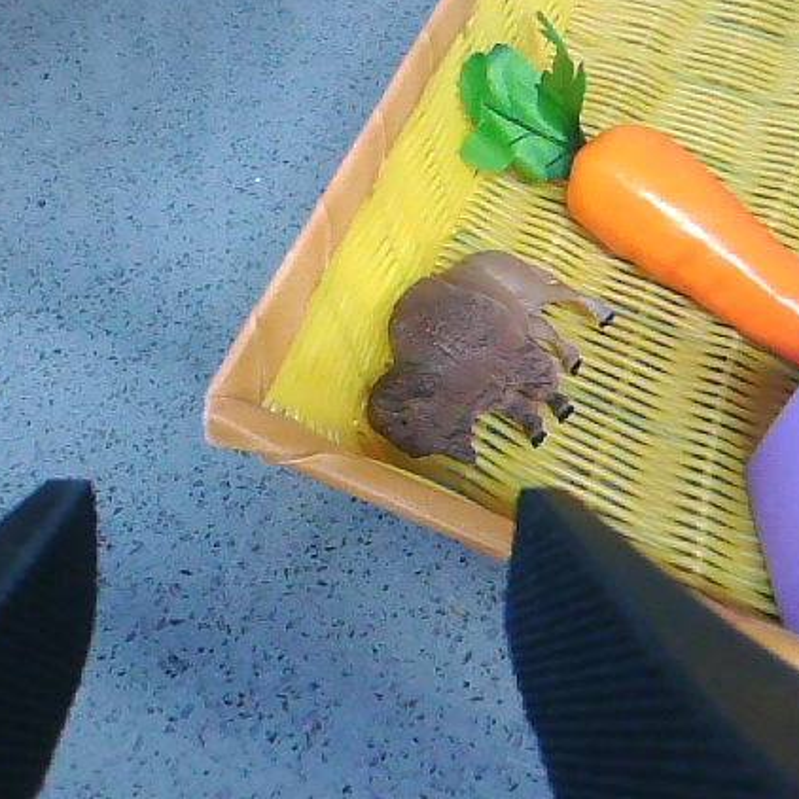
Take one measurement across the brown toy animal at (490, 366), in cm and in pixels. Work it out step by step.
True span ≈ 5.8 cm
Endpoints: (391, 324), (570, 401)
Span in pixels = √((570 - 391)² + (401 - 324)²) = 195 px
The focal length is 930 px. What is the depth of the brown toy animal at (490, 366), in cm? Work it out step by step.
Distance = focal length · true span / span in pixels = 930 · 5.8 / 195 = 27.7 cm
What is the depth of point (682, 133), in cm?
39.1
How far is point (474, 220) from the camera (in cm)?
34.7
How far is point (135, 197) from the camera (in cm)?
36.1
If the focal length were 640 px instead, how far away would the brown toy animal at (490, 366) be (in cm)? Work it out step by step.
Distance = focal length · true span / span in pixels = 640 · 5.8 / 195 = 19.0 cm
